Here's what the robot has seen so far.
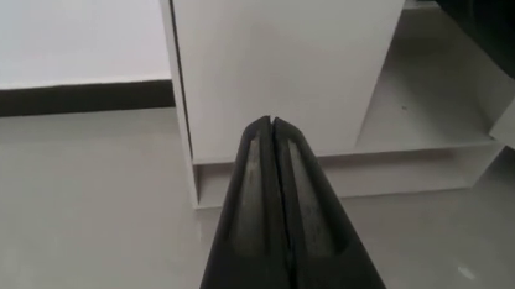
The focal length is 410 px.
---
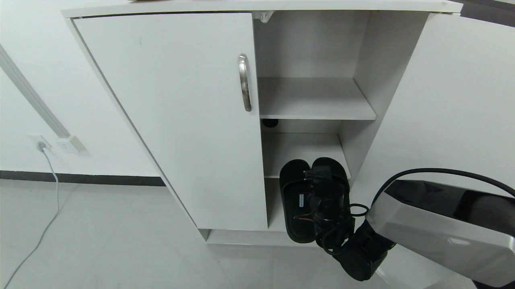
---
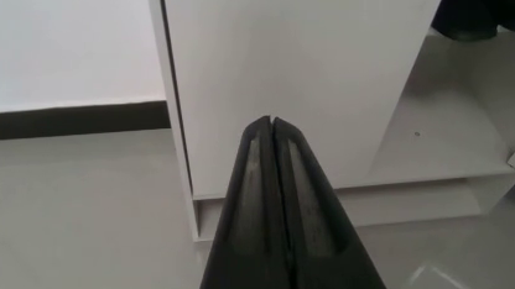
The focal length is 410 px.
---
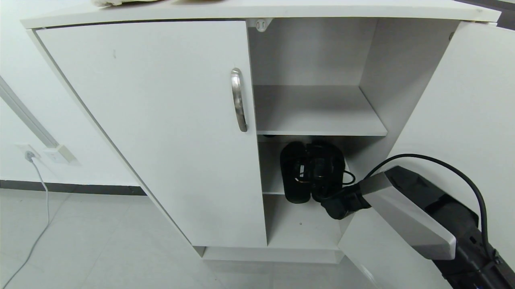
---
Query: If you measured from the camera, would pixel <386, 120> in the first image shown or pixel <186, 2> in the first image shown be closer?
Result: pixel <186, 2> in the first image shown
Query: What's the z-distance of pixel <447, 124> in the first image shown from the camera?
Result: 22.6 inches
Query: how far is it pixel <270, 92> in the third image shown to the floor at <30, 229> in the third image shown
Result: 16.7 inches
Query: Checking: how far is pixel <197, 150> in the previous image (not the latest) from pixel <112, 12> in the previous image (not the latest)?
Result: 10.0 inches
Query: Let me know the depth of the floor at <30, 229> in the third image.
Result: 21.9 inches
